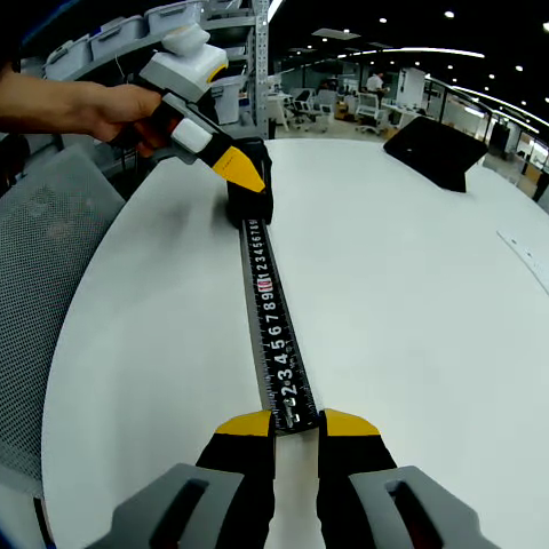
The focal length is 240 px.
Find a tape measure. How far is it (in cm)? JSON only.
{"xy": [278, 359], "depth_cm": 13.2}
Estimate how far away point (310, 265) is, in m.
0.21
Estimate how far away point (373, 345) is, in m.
0.16
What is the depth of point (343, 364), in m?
0.15
